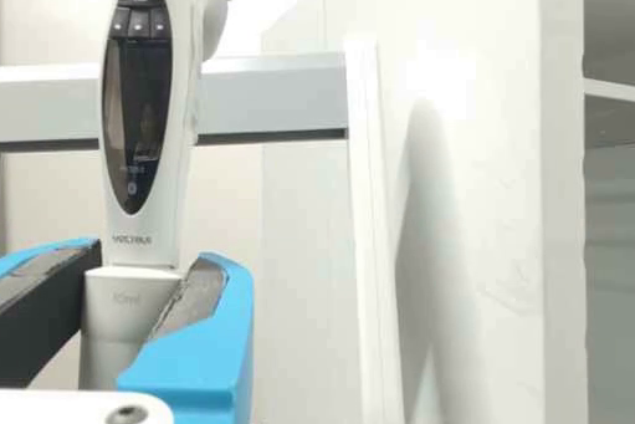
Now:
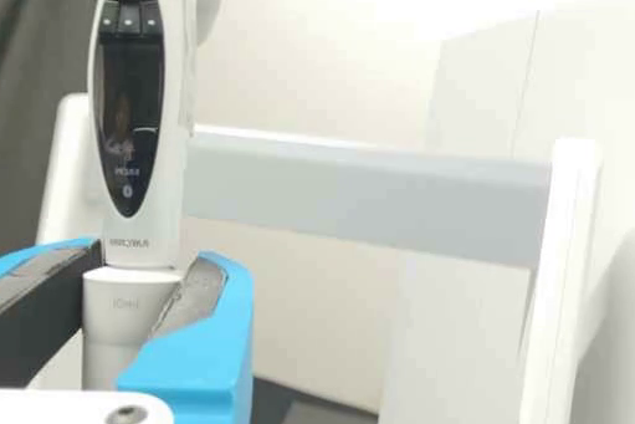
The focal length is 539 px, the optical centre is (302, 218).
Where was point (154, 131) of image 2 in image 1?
moved
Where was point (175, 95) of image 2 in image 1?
moved
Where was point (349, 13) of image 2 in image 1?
hidden
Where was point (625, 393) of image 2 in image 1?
[433, 228]
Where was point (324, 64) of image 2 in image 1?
hidden
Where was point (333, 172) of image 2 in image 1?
hidden
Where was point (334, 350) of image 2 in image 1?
hidden
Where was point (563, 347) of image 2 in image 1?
[375, 178]
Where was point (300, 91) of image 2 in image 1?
hidden
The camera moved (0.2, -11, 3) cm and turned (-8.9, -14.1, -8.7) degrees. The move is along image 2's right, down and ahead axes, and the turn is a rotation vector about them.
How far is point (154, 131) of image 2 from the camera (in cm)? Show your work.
Same point in image 1: it moved, so can't triangulate
Depth by eye ≈ 12.3 cm
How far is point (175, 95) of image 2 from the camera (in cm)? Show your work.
Same point in image 1: it moved, so can't triangulate
Depth by eye ≈ 12.3 cm
